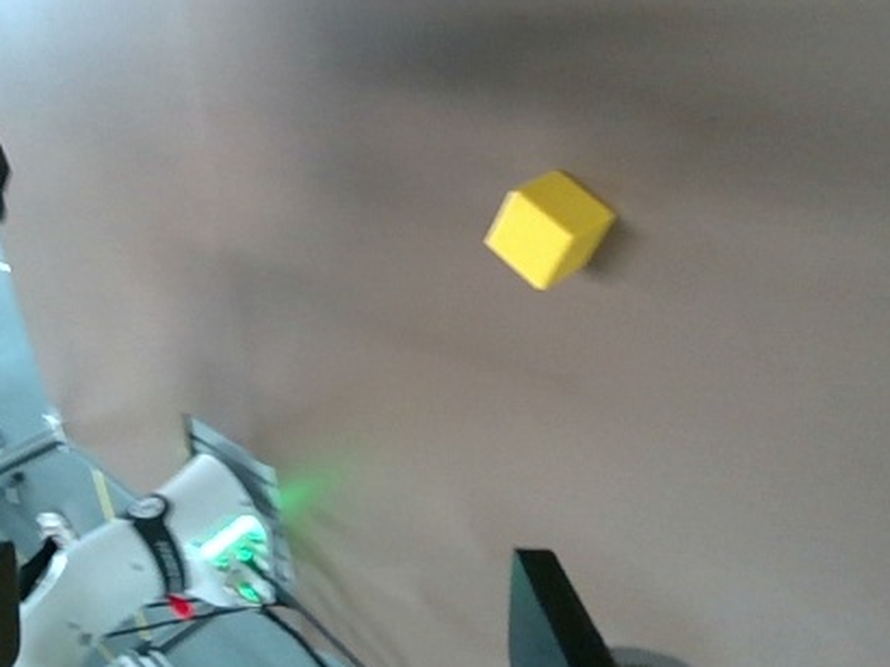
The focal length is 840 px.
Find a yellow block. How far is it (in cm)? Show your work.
Pixel: (551, 224)
Opposite edges: (515, 269), (580, 187)
Apparent size = √((580 − 515)² + (269 − 187)²) = 105 px
Actual size ≈ 6.6 cm
Depth = focal length × actual size ÷ apparent size = 840 × 6.6 ÷ 105 = 52.8 cm
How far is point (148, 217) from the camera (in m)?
1.04
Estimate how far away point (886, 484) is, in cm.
46.0
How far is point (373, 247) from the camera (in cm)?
72.8
